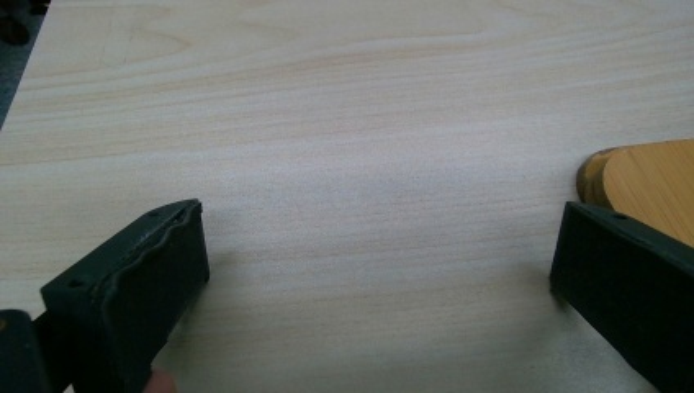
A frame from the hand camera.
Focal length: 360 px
- Camera-to-pixel (563, 313) range?
Options: 7 cm | 3 cm | 5 cm | 10 cm
- 10 cm
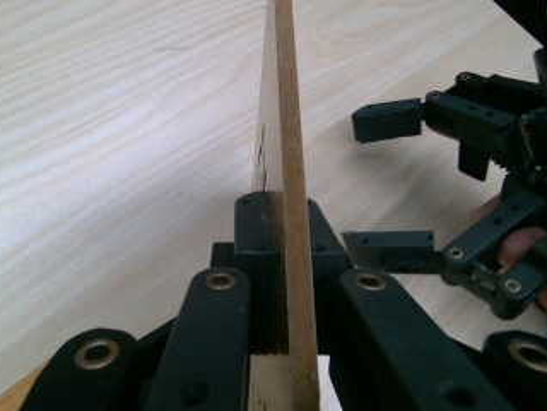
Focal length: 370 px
- Camera-to-pixel (522, 62) range?
Options: 38 cm | 19 cm
- 38 cm
